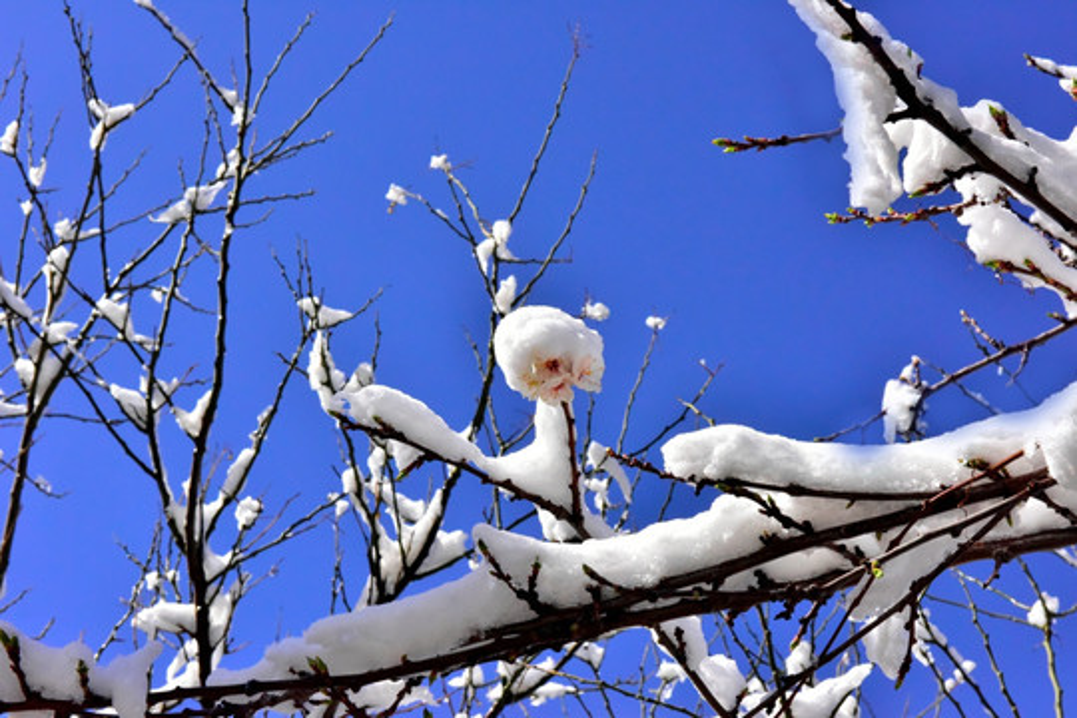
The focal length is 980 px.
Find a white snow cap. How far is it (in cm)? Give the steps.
Location: (549, 354)
Opposite edges: (495, 334), (601, 373)
Apparent size = sqrt((601 - 495)^2 + (373 - 334)^2) = 113 px
Physical size ≈ 5.8 cm
Depth = focal length * physical size / apparent size = 980 * 5.8 / 113 = 50.3 cm
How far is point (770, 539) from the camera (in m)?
0.448
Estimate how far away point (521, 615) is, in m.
0.457
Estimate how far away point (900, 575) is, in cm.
45.8
